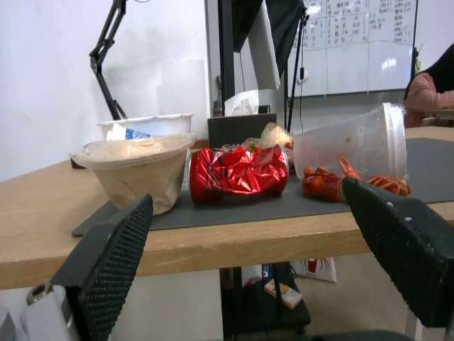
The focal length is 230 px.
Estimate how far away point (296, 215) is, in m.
0.27
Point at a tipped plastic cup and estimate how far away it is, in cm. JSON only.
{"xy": [354, 142], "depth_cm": 32.1}
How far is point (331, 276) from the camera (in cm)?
143.7
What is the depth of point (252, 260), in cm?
23.5
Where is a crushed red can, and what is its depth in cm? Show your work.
Position in the image: (237, 173)
Edges: (189, 177), (287, 168)
Apparent span = sqrt((287 - 189)^2 + (177 - 168)^2) = 98 px
True span: about 13.0 cm
Depth = focal length * true span / apparent span = 230 * 13.0 / 98 = 30.5 cm
